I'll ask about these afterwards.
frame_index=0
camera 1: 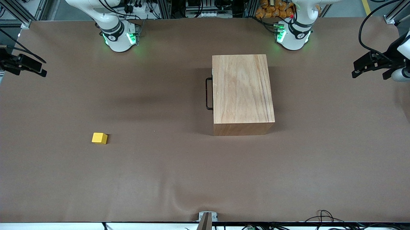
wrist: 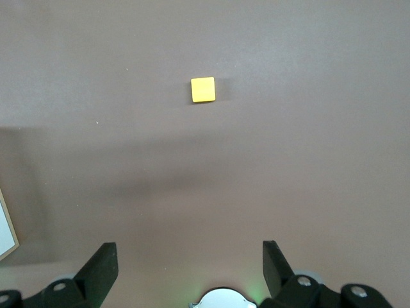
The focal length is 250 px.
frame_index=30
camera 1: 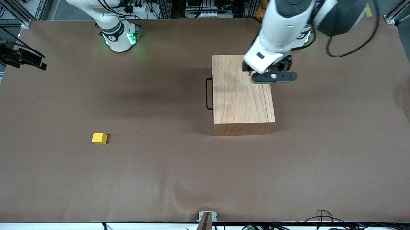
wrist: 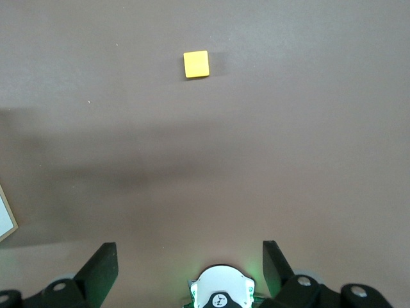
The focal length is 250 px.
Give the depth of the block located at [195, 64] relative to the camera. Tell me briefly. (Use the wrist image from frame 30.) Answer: Looks like 527 millimetres.
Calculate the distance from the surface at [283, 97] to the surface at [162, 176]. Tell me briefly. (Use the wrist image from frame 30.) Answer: Somewhere around 353 millimetres.
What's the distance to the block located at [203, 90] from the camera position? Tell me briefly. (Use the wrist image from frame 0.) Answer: 548 millimetres from the camera.
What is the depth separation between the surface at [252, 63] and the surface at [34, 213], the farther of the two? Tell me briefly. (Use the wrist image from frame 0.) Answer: About 121 millimetres further away.
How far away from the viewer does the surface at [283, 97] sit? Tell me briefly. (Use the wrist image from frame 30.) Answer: 569 millimetres.
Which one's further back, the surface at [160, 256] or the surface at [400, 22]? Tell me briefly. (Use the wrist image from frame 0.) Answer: The surface at [160, 256] is more distant.
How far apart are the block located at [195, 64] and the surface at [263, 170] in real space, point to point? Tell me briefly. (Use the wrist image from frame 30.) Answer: 299 millimetres
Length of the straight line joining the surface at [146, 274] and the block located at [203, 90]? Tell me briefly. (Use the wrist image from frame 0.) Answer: About 537 millimetres apart.
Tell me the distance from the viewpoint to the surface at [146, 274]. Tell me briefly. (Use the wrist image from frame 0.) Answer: It's 709 millimetres away.
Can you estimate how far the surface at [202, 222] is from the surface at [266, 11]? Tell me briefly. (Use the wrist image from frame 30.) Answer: 530 millimetres
